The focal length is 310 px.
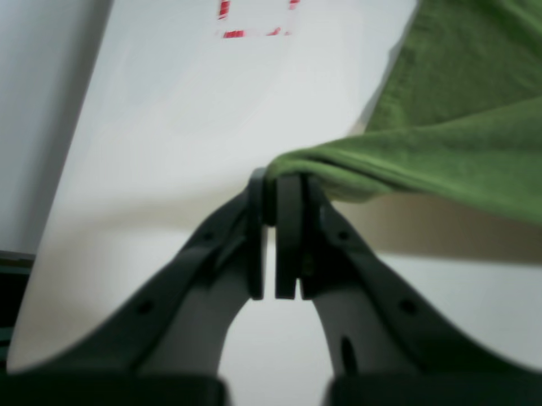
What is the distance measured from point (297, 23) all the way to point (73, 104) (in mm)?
451

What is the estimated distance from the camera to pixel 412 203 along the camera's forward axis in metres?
0.215

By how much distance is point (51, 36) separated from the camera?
50.1 centimetres

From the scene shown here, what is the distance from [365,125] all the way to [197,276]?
210 millimetres

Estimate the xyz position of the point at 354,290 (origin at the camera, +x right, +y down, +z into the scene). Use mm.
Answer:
(20, 21, 71)

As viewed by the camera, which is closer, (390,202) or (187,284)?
(187,284)

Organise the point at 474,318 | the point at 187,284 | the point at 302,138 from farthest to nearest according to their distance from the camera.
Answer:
the point at 302,138 > the point at 474,318 > the point at 187,284

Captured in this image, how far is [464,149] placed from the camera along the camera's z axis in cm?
19.2

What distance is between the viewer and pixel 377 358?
62 mm

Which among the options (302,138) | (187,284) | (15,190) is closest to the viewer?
(187,284)

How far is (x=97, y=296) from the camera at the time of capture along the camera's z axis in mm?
264

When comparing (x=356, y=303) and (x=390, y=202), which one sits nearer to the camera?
(x=356, y=303)

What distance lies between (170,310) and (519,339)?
21.7 cm

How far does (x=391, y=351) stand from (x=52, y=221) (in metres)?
0.340

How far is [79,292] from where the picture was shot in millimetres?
271

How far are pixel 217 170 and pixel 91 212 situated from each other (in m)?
0.130

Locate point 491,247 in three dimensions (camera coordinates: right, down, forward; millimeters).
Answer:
(144, 29, 195)

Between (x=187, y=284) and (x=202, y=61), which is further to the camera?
(x=202, y=61)

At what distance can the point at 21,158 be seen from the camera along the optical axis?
0.478m

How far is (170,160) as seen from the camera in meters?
0.284

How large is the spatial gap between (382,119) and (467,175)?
7.8cm

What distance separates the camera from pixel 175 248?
25.6cm

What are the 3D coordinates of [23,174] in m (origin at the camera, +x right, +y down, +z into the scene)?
(-0.382, -0.044, 0.483)
